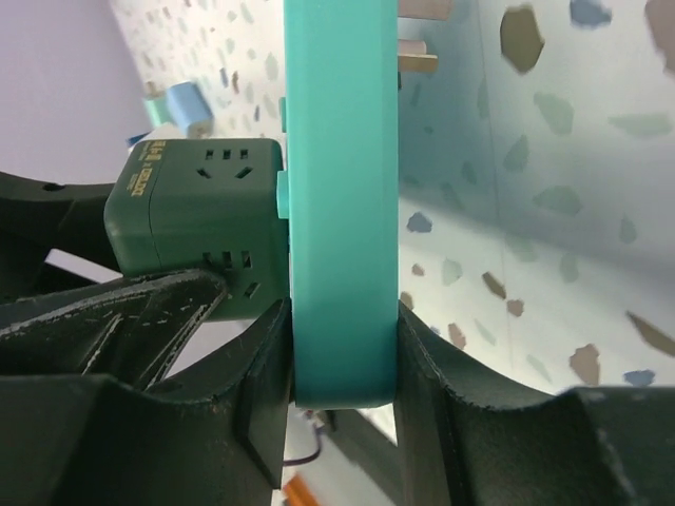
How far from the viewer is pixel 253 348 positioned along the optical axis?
0.317 feet

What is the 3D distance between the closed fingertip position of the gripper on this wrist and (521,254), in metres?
0.07

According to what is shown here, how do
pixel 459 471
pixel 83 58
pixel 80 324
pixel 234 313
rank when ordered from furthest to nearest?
pixel 83 58, pixel 234 313, pixel 80 324, pixel 459 471

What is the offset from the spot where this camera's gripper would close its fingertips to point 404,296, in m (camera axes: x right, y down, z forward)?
(0.036, 0.004, 0.099)

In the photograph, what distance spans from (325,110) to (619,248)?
0.327ft

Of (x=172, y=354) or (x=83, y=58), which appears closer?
(x=172, y=354)

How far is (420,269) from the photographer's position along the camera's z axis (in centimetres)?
22.2

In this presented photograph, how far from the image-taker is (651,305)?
0.419ft

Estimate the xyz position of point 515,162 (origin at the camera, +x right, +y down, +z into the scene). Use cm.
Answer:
(6.0, -3.4, 14.6)

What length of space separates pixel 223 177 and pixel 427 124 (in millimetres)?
86

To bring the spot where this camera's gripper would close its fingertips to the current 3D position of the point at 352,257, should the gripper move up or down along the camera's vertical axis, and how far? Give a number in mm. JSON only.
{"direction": "up", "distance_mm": 18}

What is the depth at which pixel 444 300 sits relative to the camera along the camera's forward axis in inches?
8.57

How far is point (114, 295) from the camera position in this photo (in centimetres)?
13.2

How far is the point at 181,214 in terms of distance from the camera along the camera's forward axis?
13.2 centimetres

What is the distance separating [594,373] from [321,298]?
0.12 metres

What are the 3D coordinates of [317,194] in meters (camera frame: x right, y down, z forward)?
(-0.007, -0.017, 0.110)

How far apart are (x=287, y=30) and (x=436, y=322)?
17.1cm

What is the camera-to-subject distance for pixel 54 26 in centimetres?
55.1

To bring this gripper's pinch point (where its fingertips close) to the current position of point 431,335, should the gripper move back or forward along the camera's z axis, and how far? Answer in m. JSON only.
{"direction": "back", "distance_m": 0.044}

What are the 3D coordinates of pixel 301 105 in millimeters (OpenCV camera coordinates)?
(-12, -40, 107)

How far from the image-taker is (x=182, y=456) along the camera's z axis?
0.05 meters

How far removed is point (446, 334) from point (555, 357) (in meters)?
0.07

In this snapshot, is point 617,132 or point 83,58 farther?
point 83,58

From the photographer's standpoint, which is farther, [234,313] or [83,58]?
[83,58]

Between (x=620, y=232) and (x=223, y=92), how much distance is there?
317 mm

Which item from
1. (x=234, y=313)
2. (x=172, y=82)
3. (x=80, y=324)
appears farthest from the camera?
(x=172, y=82)

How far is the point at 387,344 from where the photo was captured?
0.12 meters
